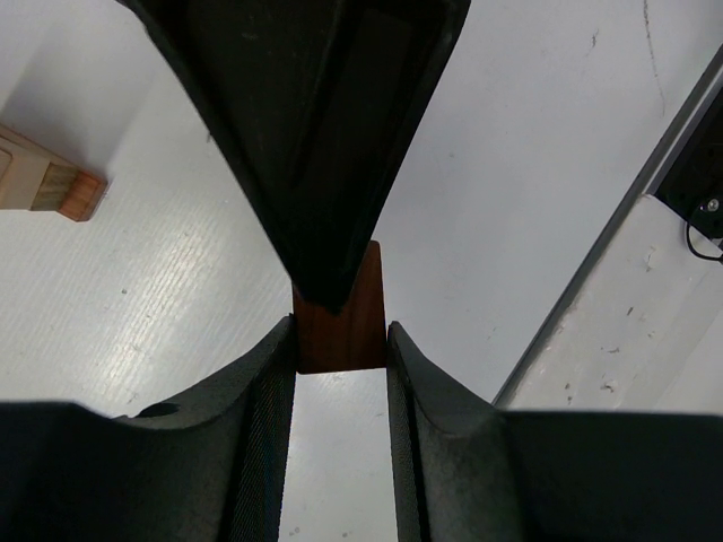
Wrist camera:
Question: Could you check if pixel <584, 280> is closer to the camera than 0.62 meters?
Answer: yes

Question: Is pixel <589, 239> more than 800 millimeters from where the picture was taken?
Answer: no

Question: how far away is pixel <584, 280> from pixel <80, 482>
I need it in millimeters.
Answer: ~369 millimeters

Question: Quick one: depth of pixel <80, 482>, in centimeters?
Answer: ~4.1 centimeters

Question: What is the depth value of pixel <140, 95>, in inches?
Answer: ~11.0 inches

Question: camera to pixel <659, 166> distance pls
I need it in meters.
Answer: ~0.344 meters

